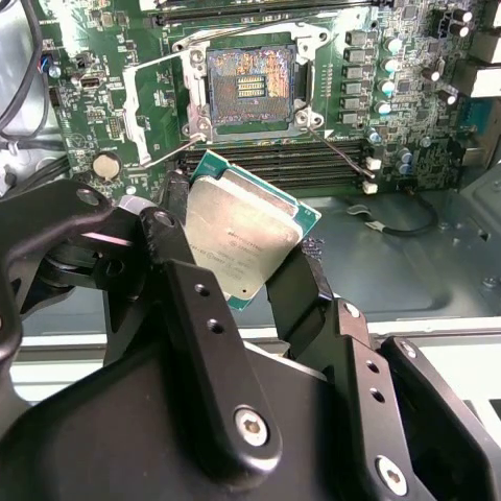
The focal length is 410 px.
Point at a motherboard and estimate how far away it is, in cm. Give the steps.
Position in the image: (294, 88)
Edges: (51, 99), (493, 99)
Size in the image = 493 - 51 = 442 px
Physical size: about 30.4 cm
Distance = focal length * physical size / size in the image = 410 * 30.4 / 442 = 28.2 cm
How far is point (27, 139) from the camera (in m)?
0.328
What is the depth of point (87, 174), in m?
0.327
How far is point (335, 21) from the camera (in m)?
0.261
